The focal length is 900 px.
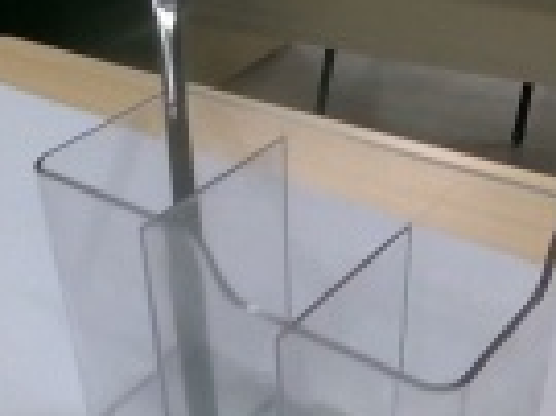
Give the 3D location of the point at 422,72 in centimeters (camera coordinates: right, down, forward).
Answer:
(32.7, -31.5, 216.9)

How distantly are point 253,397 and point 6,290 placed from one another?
0.578 feet

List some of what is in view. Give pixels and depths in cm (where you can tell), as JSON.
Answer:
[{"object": "clear three-compartment organizer", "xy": [323, 385]}, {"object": "thin makeup brush", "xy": [179, 158], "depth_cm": 27.0}]

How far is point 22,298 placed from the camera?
1.160 feet

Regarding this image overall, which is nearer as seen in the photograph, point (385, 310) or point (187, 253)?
point (187, 253)

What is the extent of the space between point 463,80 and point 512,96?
0.131 meters

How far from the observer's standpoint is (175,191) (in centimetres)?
27.4

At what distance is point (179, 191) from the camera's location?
274 millimetres

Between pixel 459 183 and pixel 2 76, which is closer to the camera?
pixel 459 183

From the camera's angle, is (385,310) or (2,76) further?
(2,76)

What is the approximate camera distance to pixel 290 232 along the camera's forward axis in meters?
0.273

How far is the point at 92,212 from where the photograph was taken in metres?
0.227

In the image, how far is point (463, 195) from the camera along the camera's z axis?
0.230 m

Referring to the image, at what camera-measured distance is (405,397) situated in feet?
0.617

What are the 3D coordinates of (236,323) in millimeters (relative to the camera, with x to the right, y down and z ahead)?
(-10, 27, 211)

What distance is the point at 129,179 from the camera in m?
0.271

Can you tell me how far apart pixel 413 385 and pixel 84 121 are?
0.346 m

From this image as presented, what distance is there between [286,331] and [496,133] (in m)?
1.762
